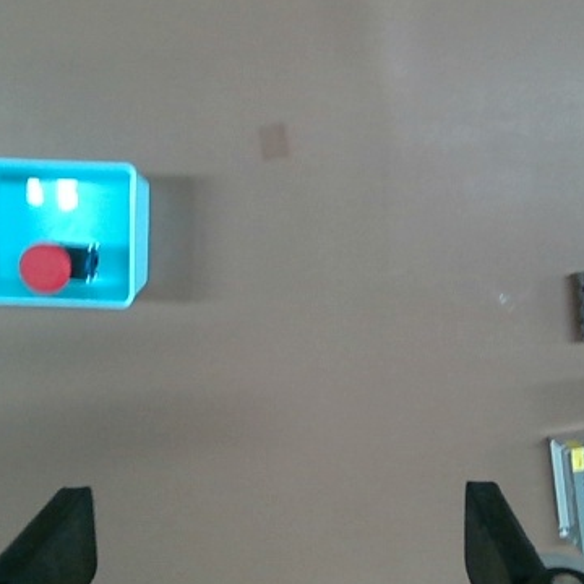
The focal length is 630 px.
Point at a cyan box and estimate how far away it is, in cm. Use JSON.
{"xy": [5, 205], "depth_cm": 53.4}
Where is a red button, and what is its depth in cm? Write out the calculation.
Location: (46, 266)
Opposite edges: (20, 268), (70, 268)
Size in pixels = 70 - 20 = 50 px
True size ~ 3.7 cm
Depth = focal length * true size / size in pixels = 630 * 3.7 / 50 = 46.6 cm
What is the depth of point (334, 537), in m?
0.574
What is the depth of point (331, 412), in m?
0.565
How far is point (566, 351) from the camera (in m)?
0.569
